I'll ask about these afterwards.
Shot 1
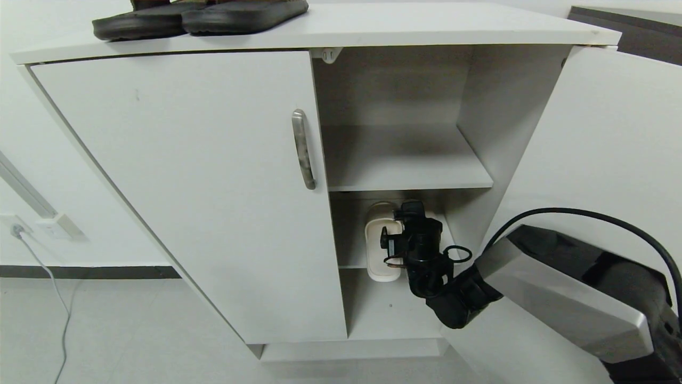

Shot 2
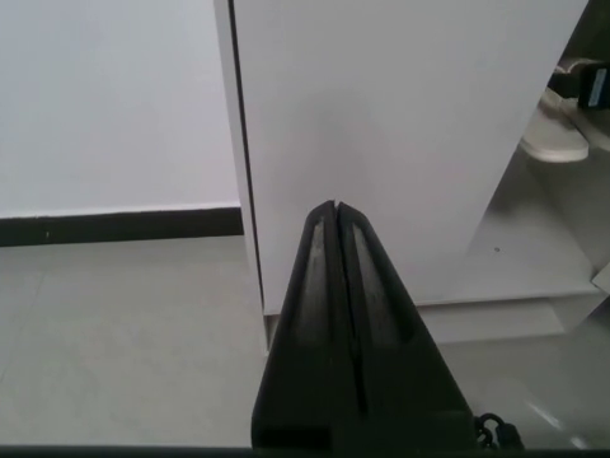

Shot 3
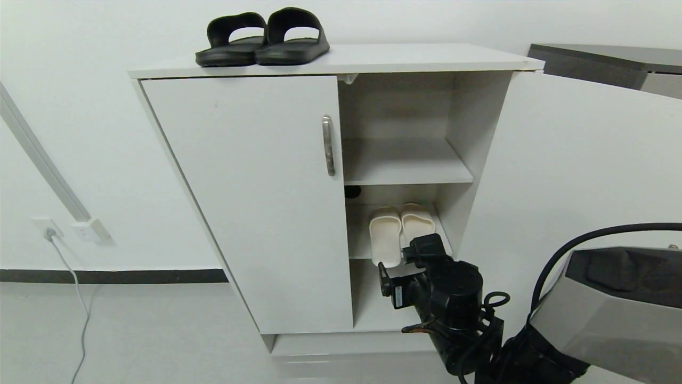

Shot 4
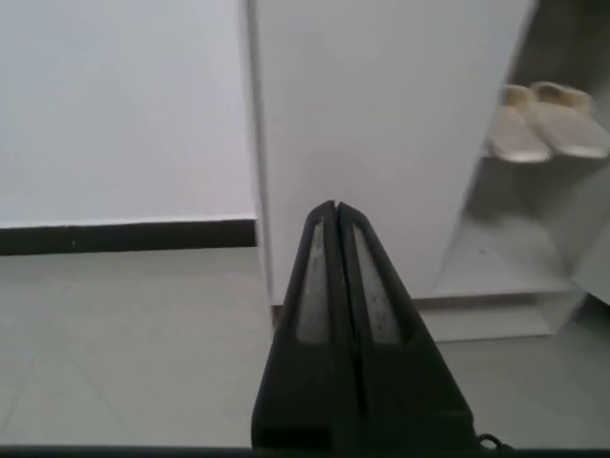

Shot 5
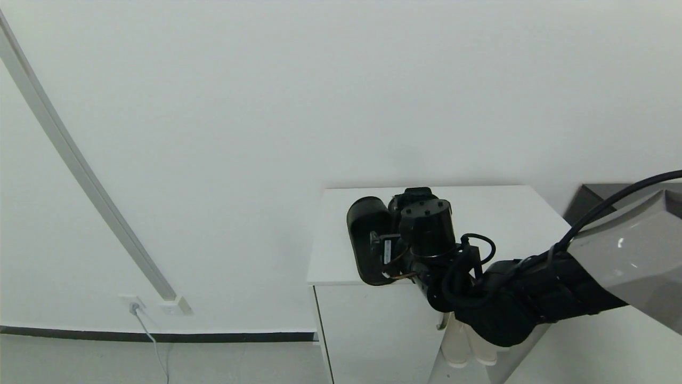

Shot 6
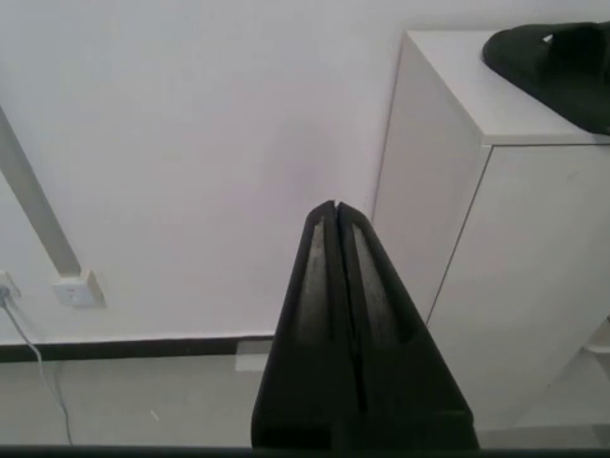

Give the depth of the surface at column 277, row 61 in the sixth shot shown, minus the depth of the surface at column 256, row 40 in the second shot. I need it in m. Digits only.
0.258
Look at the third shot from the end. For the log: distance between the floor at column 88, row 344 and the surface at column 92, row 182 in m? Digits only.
0.249
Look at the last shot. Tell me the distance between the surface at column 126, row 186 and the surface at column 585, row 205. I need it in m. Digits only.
0.551
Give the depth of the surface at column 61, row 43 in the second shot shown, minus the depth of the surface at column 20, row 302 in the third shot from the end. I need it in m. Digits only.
-0.200
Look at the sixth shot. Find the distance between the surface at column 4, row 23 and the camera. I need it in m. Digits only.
0.451
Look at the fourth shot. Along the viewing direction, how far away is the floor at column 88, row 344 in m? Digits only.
0.618
